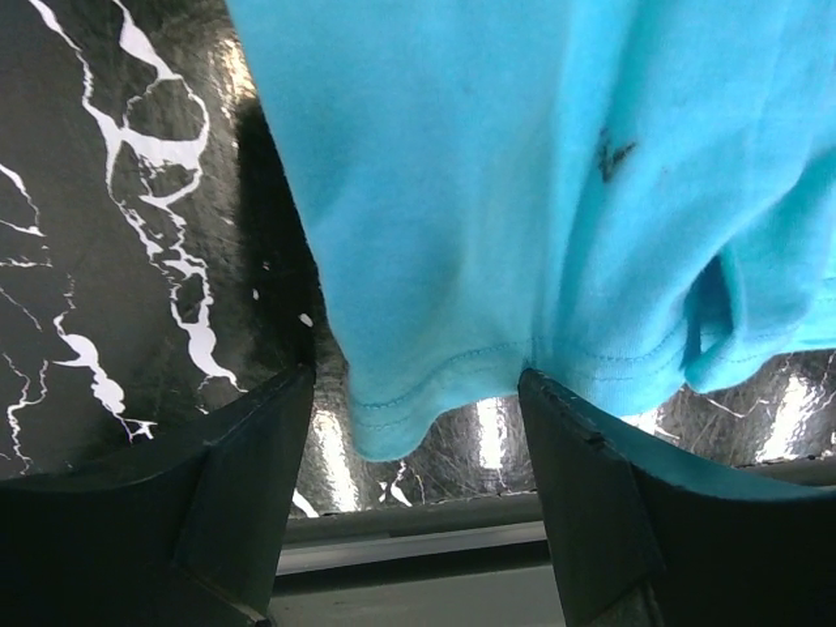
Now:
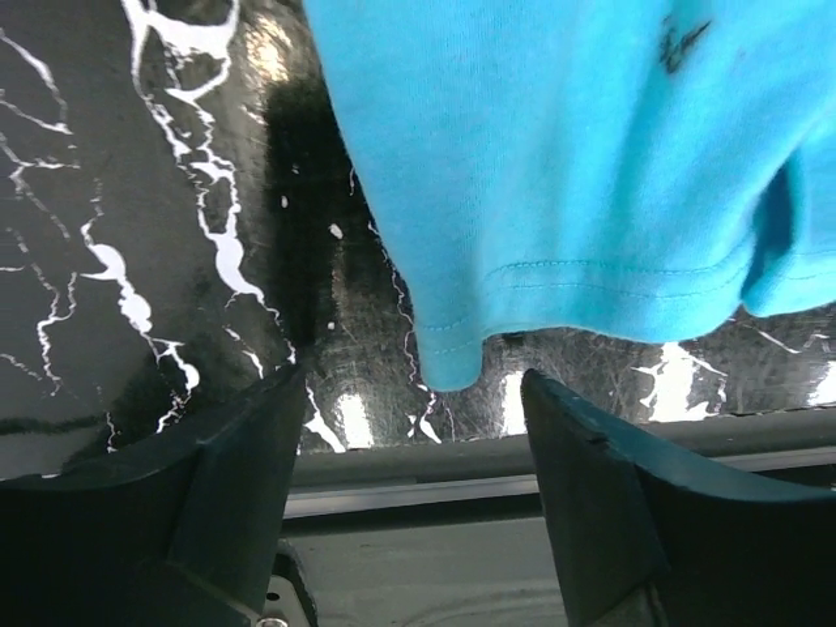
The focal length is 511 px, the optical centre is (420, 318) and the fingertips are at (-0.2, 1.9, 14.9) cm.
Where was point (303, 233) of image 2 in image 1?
[274, 322]
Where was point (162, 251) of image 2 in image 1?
[135, 340]
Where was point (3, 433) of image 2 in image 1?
out of view
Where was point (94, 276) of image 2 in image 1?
[66, 363]
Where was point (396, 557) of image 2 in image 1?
[369, 612]
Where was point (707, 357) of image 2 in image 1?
[660, 422]
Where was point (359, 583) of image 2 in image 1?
out of view
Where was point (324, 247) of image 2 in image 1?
[294, 334]
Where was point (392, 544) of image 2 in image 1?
[365, 600]
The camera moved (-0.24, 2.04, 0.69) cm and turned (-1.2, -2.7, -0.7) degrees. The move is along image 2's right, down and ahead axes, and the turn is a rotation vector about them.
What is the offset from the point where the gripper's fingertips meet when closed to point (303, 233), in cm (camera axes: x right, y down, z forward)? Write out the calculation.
Match in image 1: (274, 322)
Lens distortion: small
With the camera's turn undone = (274, 322) rotated by (1.2, 2.7, 0.7) degrees = (300, 310)
Parallax in y = 310 - 233 = 77 px
Pixels from centre = 310 - 318 = -8 px
Depth = (focal length * move down - pixels from centre * move ahead) / parallax = (511 * 2.04 - (-8) * 0.69) / 77 = (1042.44 - (-5.52)) / 77 = 1047.96 / 77 = 13.6 cm
Right of the camera = (x - centre x) * depth / focal length = (303 - 420) * 13.6 / 511 = -3.1 cm
Down from the camera = (y - centre y) * depth / focal length = (233 - 318) * 13.6 / 511 = -2.3 cm
Offset = (right, down, depth) - fingertips = (-3.1, -2.3, 13.6) - (-0.2, 1.9, 14.9) = (-2.9, -4.2, -1.3) cm
Is that point where the fingertips would close? no
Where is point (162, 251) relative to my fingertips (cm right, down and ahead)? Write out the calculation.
Match in image 1: (135, 340)
Lens distortion: small
With the camera's turn undone = (135, 340) rotated by (1.2, 2.7, 0.7) degrees = (166, 326)
Parallax in y = 326 - 251 = 75 px
Pixels from centre = 326 - 318 = 8 px
Depth = (focal length * move down - pixels from centre * move ahead) / parallax = (511 * 2.04 - 8 * 0.69) / 75 = (1042.44 - 5.52) / 75 = 1036.92 / 75 = 13.8 cm
Right of the camera = (x - centre x) * depth / focal length = (162 - 420) * 13.8 / 511 = -7.0 cm
Down from the camera = (y - centre y) * depth / focal length = (251 - 318) * 13.8 / 511 = -1.8 cm
Offset = (right, down, depth) - fingertips = (-7.0, -1.8, 13.8) - (-0.2, 1.9, 14.9) = (-6.8, -3.7, -1.1) cm
Is that point where the fingertips would close? no
